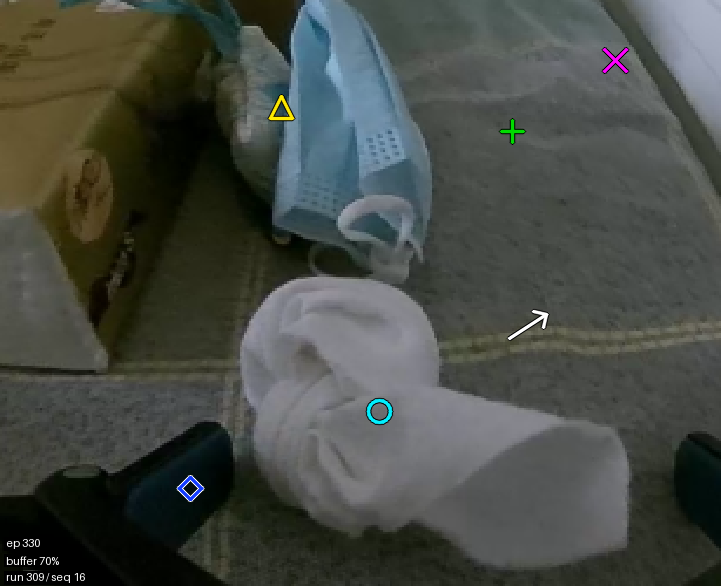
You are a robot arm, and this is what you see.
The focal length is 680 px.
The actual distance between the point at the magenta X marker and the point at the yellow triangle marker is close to 6 inches.
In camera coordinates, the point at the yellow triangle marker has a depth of 7 inches.
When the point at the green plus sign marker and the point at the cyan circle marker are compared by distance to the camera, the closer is the point at the cyan circle marker.
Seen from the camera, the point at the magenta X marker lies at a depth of 10 inches.
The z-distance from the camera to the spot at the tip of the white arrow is 7 inches.
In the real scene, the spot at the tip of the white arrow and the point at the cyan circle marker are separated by 3 inches, point to point.
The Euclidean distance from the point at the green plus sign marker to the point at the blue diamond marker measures 6 inches.
